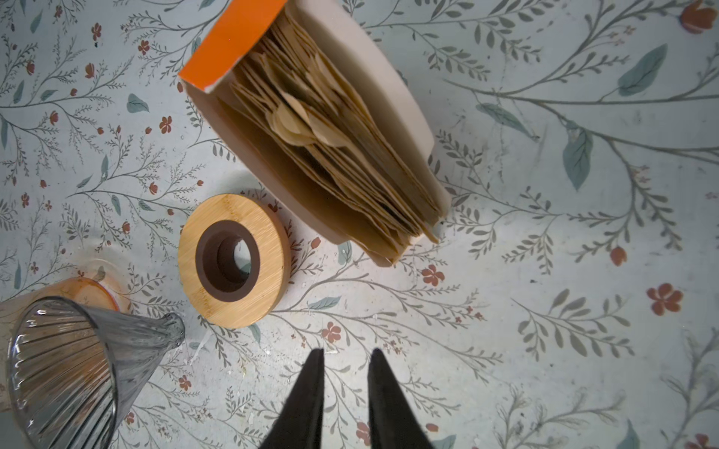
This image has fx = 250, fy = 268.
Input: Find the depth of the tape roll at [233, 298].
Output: Relative to the camera, the tape roll sits at a depth of 0.196 m.
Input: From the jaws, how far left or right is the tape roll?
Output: The sideways correction needed to align the end effector with the tape roll is 0.086 m left.
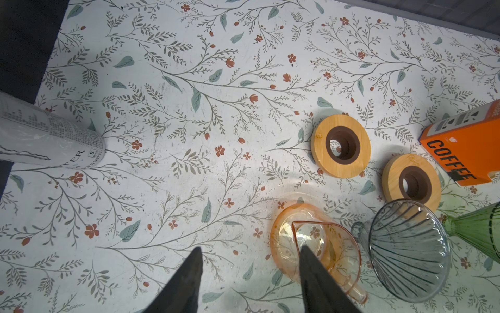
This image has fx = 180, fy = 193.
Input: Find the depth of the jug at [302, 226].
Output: Relative to the camera, the jug at [302, 226] sits at a depth of 0.285 m.
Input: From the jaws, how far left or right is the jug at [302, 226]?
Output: The sideways correction needed to align the end effector with the jug at [302, 226] is 0.088 m right.
